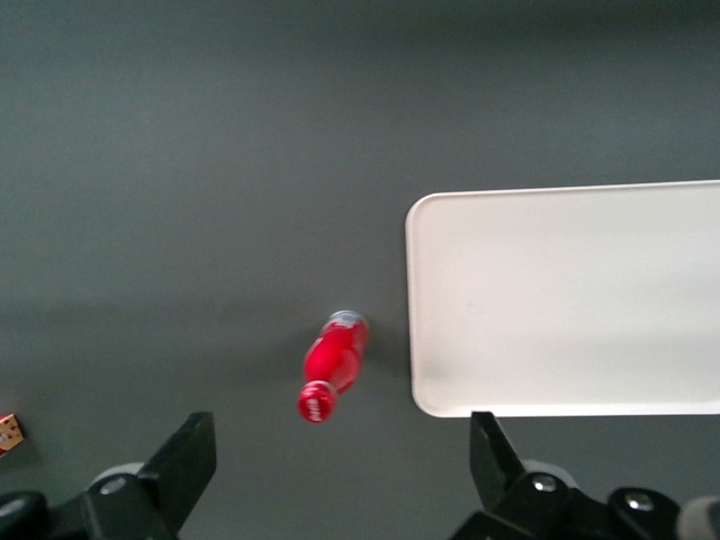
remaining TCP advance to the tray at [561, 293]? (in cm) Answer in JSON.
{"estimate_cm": 34.3}
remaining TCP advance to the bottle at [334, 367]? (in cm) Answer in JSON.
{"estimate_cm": 23.5}
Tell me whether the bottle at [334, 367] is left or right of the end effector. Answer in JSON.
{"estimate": "left"}
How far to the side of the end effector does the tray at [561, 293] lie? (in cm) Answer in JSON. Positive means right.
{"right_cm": 23.4}
